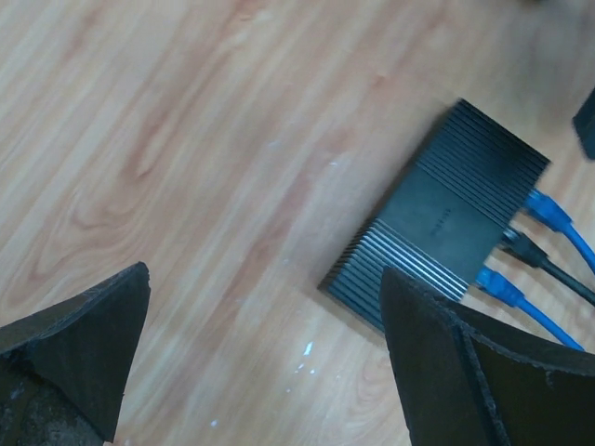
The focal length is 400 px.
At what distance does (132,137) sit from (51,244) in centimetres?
8.2

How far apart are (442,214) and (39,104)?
0.25m

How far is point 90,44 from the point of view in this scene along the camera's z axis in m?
0.25

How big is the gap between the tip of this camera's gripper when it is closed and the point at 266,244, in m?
0.10

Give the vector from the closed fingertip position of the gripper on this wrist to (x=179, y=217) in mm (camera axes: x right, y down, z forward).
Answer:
(-59, -22, 94)

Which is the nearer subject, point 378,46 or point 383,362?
point 383,362

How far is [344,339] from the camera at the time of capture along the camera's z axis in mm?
244

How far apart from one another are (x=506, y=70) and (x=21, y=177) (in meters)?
0.32

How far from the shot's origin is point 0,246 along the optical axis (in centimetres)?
22.8

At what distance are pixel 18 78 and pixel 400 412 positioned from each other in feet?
1.03

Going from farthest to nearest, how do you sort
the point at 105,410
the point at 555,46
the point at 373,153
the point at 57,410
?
the point at 555,46 → the point at 373,153 → the point at 105,410 → the point at 57,410

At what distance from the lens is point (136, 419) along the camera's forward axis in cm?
22.5

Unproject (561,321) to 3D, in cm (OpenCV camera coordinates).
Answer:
(16.4, 6.1, 26.1)

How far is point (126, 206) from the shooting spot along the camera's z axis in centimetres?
23.9

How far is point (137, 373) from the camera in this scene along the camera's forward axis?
0.23 metres

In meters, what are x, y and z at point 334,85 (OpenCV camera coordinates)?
(0.023, -0.090, 0.264)

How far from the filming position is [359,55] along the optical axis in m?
0.27

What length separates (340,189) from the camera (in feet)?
0.84

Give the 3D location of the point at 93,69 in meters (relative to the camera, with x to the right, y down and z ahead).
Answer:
(-0.131, -0.099, 0.247)

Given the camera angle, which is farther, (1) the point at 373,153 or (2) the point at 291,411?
(1) the point at 373,153

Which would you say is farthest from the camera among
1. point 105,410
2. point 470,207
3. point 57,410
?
point 470,207

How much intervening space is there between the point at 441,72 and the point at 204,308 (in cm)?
21.6

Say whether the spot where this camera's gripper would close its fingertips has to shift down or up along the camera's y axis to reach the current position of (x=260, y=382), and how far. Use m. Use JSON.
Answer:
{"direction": "down", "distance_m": 0.076}

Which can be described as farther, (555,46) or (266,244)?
(555,46)

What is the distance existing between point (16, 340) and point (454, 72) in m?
0.28

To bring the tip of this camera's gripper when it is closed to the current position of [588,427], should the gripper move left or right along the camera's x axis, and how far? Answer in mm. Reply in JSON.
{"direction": "right", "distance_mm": 54}

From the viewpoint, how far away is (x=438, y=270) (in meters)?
0.23
